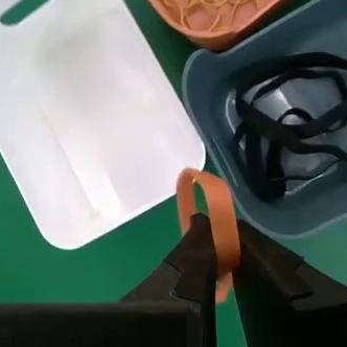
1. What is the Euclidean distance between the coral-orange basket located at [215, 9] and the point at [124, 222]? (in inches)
~8.3 inches.
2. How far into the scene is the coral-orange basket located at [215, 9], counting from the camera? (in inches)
~11.8 inches.
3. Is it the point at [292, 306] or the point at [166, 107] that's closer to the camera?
The point at [292, 306].
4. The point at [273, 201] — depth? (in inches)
~11.1 inches.
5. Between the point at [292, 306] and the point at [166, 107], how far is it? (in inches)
~10.4 inches.
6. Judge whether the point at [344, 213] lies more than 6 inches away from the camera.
Yes.
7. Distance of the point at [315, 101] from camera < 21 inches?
Yes.
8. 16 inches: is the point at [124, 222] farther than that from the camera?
No.
